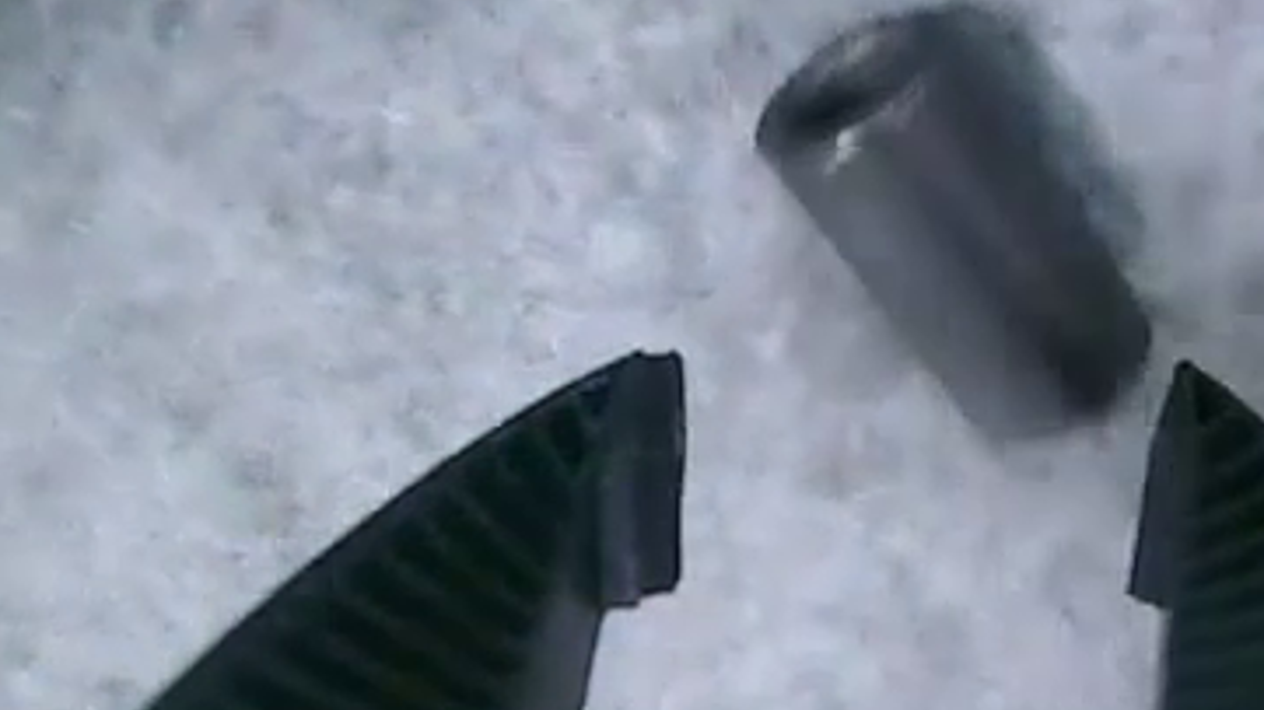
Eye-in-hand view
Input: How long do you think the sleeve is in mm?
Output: 38
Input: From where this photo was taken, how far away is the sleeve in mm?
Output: 121
